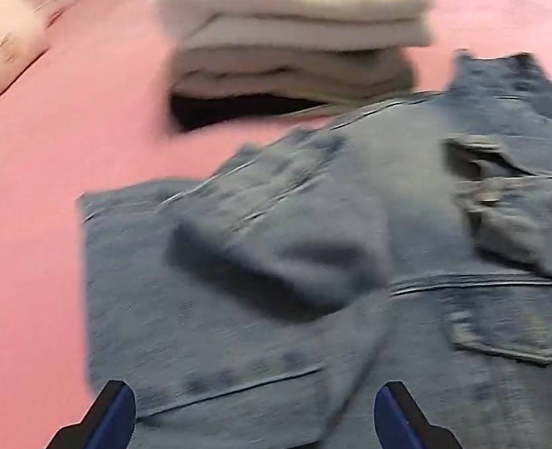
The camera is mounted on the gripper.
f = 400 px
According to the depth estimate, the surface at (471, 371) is 0.188 metres from the camera.
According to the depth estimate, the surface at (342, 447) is 0.171 metres from the camera.
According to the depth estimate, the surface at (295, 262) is 0.216 metres from the camera.
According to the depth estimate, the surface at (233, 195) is 0.236 metres from the camera.
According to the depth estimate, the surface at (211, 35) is 0.345 metres from the camera.
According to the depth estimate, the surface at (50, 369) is 0.225 metres from the camera.
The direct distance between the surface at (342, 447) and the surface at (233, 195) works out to 0.151 metres.
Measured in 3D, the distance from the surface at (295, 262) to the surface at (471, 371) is 0.115 metres.
